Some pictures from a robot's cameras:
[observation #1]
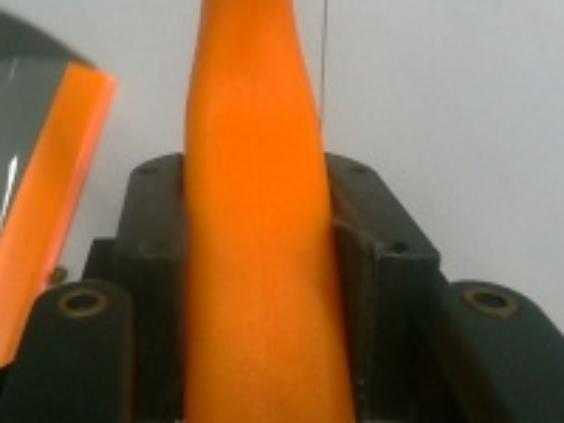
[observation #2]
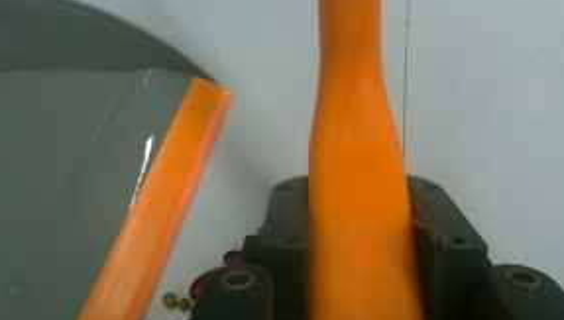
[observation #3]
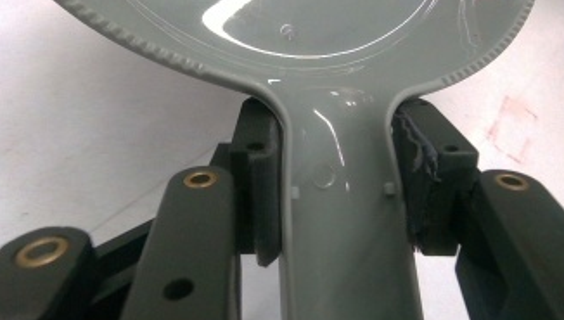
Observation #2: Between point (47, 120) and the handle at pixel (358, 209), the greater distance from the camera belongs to point (47, 120).
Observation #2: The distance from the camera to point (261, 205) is 16.1 cm.
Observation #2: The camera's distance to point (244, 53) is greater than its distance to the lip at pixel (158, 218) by 4.7 cm.
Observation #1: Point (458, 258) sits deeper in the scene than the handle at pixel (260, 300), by 10.9 cm.
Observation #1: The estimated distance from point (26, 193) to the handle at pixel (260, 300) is 11.3 cm.
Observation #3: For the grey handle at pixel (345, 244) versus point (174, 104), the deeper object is point (174, 104).
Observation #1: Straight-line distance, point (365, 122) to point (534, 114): 5.9 cm.
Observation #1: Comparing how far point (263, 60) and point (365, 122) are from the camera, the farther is point (365, 122).
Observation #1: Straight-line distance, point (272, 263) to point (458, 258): 11.9 cm.
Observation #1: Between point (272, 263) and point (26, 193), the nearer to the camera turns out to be point (272, 263).
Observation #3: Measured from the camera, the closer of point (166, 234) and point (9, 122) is point (166, 234).
